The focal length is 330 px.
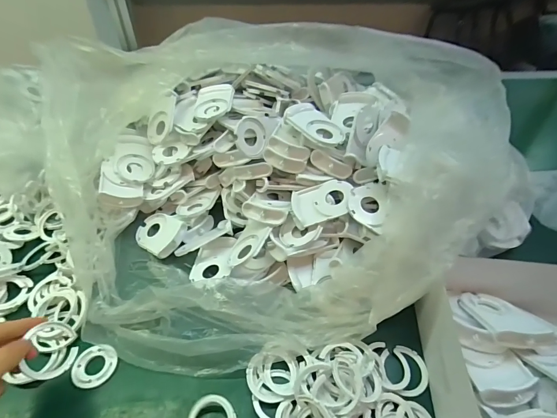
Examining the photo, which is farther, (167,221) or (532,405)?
(167,221)

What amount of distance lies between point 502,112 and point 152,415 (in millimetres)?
541

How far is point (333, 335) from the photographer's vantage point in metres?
0.352

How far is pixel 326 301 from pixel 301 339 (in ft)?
0.169

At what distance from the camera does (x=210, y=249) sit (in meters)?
0.463

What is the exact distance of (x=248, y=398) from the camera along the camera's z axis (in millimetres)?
328

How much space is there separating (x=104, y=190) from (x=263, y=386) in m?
0.339

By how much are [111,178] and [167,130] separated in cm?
10.9

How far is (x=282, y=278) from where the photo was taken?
1.368ft

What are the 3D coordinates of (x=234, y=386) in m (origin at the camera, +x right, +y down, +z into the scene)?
(-0.045, 0.183, 0.335)

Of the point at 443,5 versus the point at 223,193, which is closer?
the point at 223,193

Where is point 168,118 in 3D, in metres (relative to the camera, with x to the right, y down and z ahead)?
(-0.165, -0.137, 0.489)

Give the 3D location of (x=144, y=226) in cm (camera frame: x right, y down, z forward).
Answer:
(-20.4, 2.7, 49.6)

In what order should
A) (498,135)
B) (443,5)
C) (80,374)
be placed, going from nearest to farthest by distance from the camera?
(80,374), (498,135), (443,5)

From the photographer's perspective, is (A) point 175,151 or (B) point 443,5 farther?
(B) point 443,5

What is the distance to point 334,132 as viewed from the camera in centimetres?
43.3

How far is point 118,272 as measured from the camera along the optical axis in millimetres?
441

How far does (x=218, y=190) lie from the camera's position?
1.681ft

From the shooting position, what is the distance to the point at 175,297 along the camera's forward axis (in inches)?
14.63

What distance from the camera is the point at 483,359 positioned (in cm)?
31.1

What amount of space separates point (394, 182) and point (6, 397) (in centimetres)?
49.5

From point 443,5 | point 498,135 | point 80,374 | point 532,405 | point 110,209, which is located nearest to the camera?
point 532,405

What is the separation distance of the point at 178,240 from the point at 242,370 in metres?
0.200
